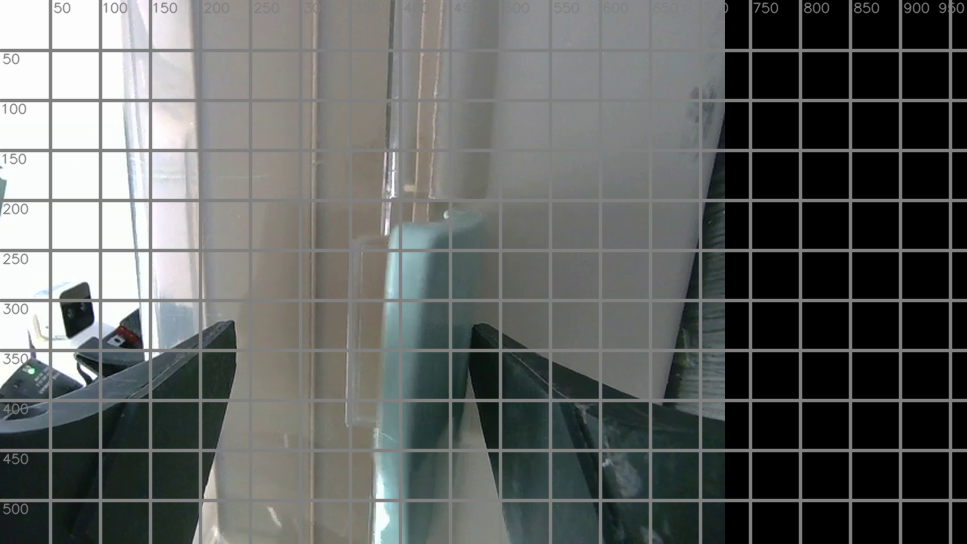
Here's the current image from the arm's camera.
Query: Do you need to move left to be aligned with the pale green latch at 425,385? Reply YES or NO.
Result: NO
